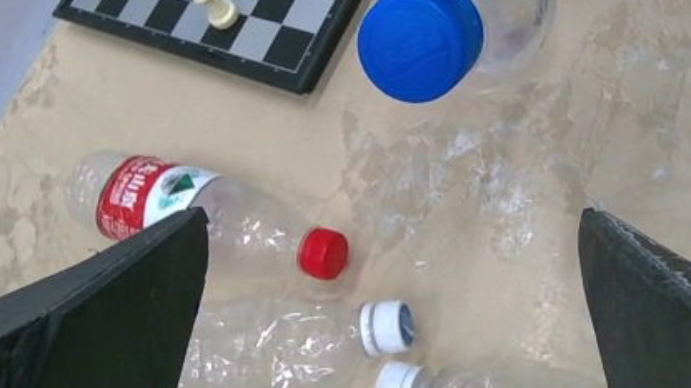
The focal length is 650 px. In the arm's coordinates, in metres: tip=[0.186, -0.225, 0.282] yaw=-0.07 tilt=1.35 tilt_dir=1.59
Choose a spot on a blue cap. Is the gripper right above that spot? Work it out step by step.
Blue cap: at (422, 34)
Spot straight below the gripper: (566, 367)
Offset right in the picture ≈ 0.007 m, ignoring height (the point only appears left of the landing spot because of the viewpoint)
Offset up in the picture ≈ 0.053 m
Picture right, in the arm's axes = (cos(yaw), sin(yaw)) = (cos(-0.07), sin(-0.07)) = (0.998, -0.070)
Picture up, in the arm's axes = (-sin(yaw), cos(yaw)) = (0.070, 0.998)
Move = offset right × picture right + offset up × picture up = 0.007 × (0.998, -0.070) + 0.053 × (0.070, 0.998) = (0.011, 0.052) m
Goal = tip + move = (0.186, -0.225) + (0.011, 0.052) = (0.197, -0.173) m
Length of the move = √(0.011² + 0.052²) = 0.053 m
Lined up (within 0.02 m)? 0.053 ≥ 0.02, so no
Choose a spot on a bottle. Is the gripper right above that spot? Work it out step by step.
Bottle: at (119, 195)
Spot straight below the gripper: (566, 367)
Offset right in the picture ≈ -0.288 m
Offset up in the picture ≈ 0.117 m
Picture right, in the arm's axes = (cos(yaw), sin(yaw)) = (cos(-0.07), sin(-0.07)) = (0.998, -0.070)
Picture up, in the arm's axes = (-sin(yaw), cos(yaw)) = (0.070, 0.998)
Move = offset right × picture right + offset up × picture up = -0.288 × (0.998, -0.070) + 0.117 × (0.070, 0.998) = (-0.279, 0.137) m
Goal = tip + move = (0.186, -0.225) + (-0.279, 0.137) = (-0.093, -0.088) m
Length of the move = √((-0.279)² + 0.137²) = 0.311 m
Lined up (within 0.02 m)? 0.311 ≥ 0.02, so no
